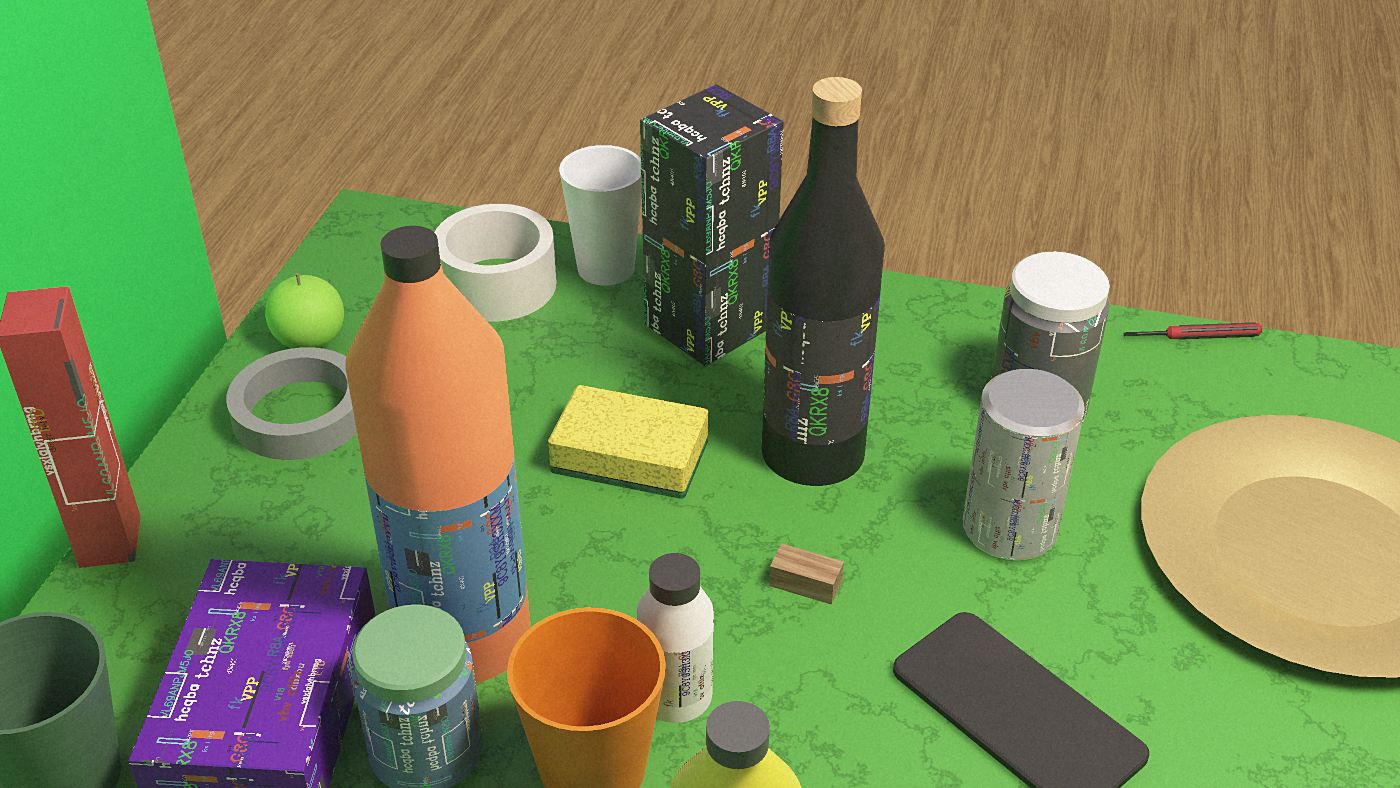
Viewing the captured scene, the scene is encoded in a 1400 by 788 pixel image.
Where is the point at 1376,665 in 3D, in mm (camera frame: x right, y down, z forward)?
(426, 171, 1020)

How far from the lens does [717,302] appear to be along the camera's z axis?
123.2 centimetres

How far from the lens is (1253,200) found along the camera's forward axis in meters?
3.132

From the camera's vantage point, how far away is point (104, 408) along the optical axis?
1.064 meters

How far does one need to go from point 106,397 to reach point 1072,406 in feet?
2.804

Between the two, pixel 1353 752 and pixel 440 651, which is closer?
pixel 440 651

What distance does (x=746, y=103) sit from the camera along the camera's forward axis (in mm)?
1196

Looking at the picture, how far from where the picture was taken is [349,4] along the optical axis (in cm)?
372.8

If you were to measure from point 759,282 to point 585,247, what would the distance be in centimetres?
15.5

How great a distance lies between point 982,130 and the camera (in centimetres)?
332.2

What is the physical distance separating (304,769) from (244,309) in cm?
206.5

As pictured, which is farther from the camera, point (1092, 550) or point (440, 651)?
point (1092, 550)

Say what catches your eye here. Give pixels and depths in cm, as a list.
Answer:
- jar [417, 698]: 90.3 cm
- can [1022, 463]: 104.5 cm

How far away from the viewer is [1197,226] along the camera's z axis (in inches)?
120.67

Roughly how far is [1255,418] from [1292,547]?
0.394 feet

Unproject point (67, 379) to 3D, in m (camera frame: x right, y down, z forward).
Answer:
(-0.389, -0.009, 0.997)

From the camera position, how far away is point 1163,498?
3.722 feet

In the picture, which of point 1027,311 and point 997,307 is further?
point 997,307
